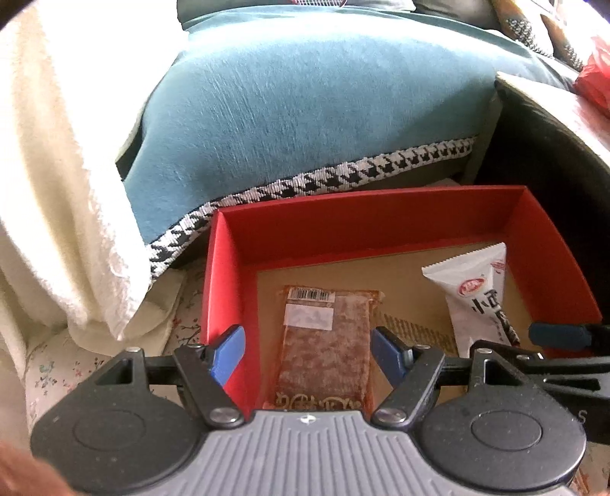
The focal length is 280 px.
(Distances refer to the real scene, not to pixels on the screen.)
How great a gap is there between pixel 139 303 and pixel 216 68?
175mm

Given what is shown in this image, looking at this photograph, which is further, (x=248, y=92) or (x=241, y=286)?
(x=241, y=286)

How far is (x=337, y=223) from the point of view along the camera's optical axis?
220mm

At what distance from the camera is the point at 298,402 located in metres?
0.175

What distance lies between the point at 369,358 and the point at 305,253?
0.101m

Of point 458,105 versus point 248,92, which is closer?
point 248,92

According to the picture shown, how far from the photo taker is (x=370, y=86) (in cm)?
18.3

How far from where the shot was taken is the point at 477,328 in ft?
0.577

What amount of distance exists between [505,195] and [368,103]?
15.0cm

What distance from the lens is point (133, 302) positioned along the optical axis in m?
0.153

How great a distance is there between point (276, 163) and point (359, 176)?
70mm

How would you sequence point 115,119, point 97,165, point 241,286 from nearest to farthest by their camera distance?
point 97,165, point 115,119, point 241,286

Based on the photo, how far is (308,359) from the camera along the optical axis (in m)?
0.191

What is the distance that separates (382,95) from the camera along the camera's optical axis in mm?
189

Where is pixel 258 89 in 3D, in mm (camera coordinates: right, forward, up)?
(-32, 163, 118)

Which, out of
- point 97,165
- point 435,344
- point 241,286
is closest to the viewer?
point 97,165

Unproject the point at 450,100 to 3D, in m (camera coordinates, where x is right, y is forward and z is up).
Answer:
(0.136, 0.213, 0.156)

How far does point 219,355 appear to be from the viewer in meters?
0.106

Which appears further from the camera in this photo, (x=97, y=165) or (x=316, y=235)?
(x=316, y=235)

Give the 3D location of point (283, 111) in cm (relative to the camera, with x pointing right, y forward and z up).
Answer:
(-1.5, 17.2, 10.3)

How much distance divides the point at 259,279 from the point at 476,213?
0.206 meters

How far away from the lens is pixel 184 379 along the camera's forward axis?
7.6cm

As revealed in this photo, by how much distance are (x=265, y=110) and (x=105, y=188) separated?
0.111 meters
